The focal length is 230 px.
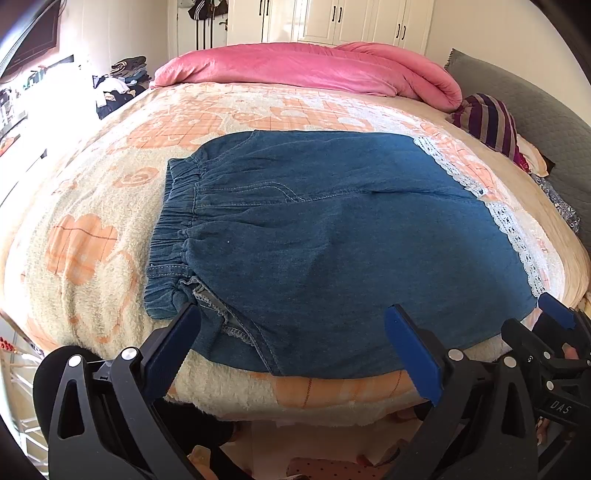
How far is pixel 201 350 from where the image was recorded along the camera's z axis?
131 mm

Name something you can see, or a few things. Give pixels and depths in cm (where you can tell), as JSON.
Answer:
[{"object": "denim pants", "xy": [332, 229], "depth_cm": 20.1}, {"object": "bed", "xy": [92, 206]}, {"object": "orange-and-cream blanket", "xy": [85, 258]}]

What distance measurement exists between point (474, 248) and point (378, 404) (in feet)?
0.700

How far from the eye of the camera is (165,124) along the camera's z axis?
370mm

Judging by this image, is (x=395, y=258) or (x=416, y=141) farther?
(x=416, y=141)

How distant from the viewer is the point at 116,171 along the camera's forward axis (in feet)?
0.853

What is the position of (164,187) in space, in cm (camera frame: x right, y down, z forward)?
(-16.0, -6.9, 24.0)

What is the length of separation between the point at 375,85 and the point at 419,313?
99.2cm

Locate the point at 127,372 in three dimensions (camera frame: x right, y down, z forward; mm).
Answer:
(-54, 42, 50)

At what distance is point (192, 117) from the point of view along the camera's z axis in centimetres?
39.6

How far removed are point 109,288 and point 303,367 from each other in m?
0.176

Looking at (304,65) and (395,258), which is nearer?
(395,258)

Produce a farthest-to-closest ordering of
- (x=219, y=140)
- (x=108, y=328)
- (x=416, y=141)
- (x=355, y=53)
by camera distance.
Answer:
(x=355, y=53)
(x=416, y=141)
(x=219, y=140)
(x=108, y=328)

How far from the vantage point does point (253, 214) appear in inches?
7.88

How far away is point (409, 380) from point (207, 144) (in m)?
0.344

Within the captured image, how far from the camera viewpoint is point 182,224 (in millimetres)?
176

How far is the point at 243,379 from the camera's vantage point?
0.139m

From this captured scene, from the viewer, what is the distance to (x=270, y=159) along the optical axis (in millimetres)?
257
